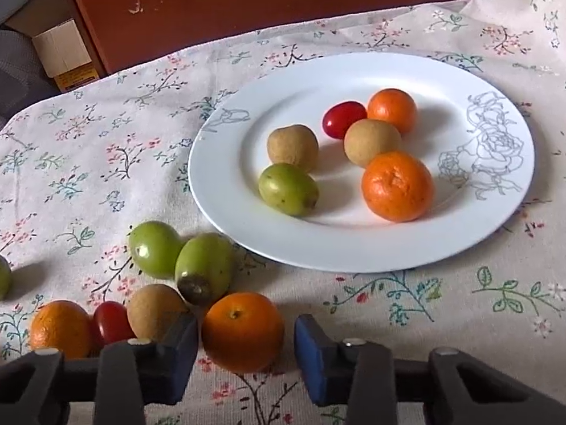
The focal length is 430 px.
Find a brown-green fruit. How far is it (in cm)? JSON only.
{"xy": [292, 144], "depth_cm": 22.0}
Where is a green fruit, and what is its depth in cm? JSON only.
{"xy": [203, 271], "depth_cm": 18.3}
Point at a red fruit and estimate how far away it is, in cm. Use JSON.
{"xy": [336, 121], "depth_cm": 24.0}
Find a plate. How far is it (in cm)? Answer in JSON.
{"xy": [472, 139], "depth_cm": 22.0}
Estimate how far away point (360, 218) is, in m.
0.201
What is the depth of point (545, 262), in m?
0.158
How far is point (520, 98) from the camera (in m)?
0.246
